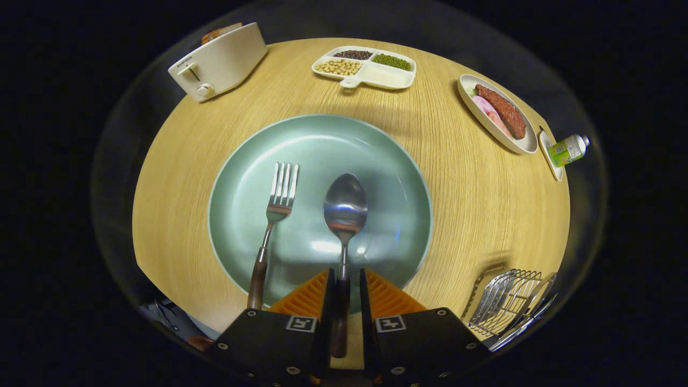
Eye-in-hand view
Where in the image can you see a spoon? Return JSON. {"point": [344, 206]}
Can the camera see the plate right now? Return JSON. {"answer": true}
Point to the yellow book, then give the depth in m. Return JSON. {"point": null, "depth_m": null}
